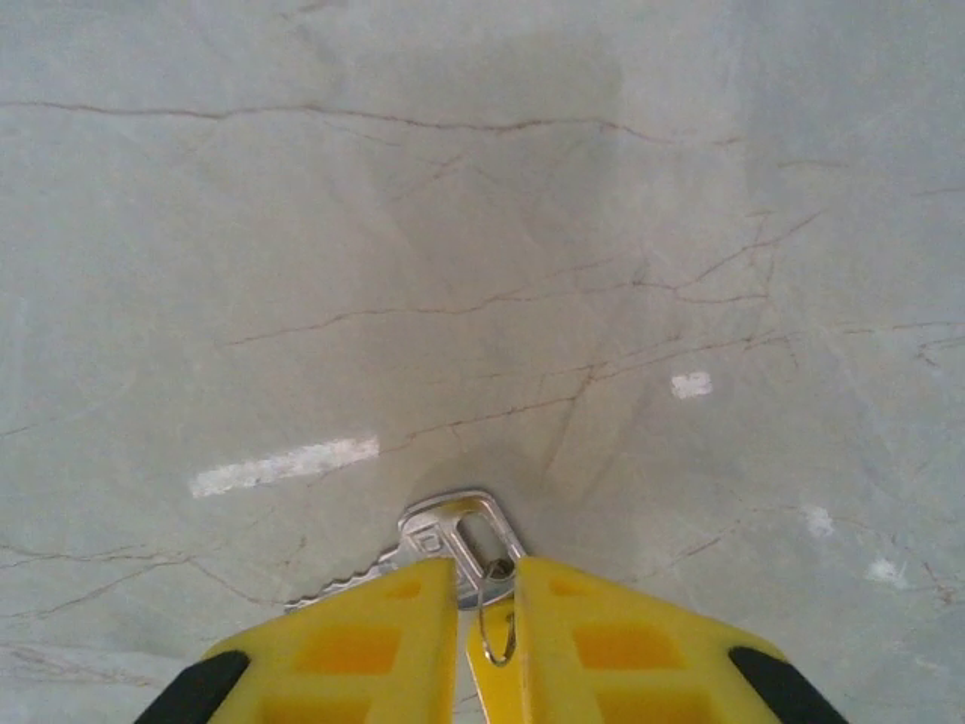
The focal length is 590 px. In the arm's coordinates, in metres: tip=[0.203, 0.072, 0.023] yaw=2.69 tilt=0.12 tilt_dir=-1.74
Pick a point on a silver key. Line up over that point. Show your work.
Silver key: pixel (438, 527)
Where the gripper would land: (487, 530)
Error right in the picture ≈ -0.009 m
Error up in the picture ≈ 0.001 m
Picture right, in the arm's axes = (cos(yaw), sin(yaw)) = (cos(2.69), sin(2.69)) = (-0.900, 0.436)
Picture up, in the arm's axes = (-sin(yaw), cos(yaw)) = (-0.436, -0.900)
Move = error right × picture right + error up × picture up = -0.009 × (-0.900, 0.436) + 0.001 × (-0.436, -0.900) = (0.008, -0.005) m
Target = tip + move = (0.203, 0.072) + (0.008, -0.005) = (0.211, 0.067) m
Distance to move = √(0.008² + (-0.005)²) = 0.009 m
Lined up before the move (within 0.02 m)? 0.009 < 0.02, so yes
